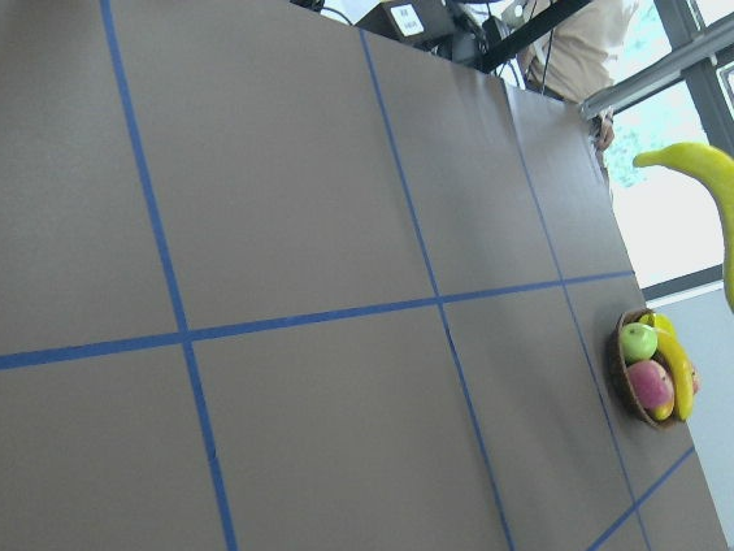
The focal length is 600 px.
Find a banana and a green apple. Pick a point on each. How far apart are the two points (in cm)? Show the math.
Banana: pixel (686, 377), depth ~ 100.9 cm
Green apple: pixel (637, 337), depth ~ 98.6 cm
Offset in the image plane ~ 11.8 cm
Depth offset = 100.9 - 98.6 = 2.3 cm
Total distance = sqrt(offset in the image plane**2 + depth offset**2) = sqrt(11.8**2 + 2.3**2) = 12.0 cm
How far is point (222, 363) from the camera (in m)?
0.537
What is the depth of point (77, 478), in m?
0.427
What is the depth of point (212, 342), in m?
0.537
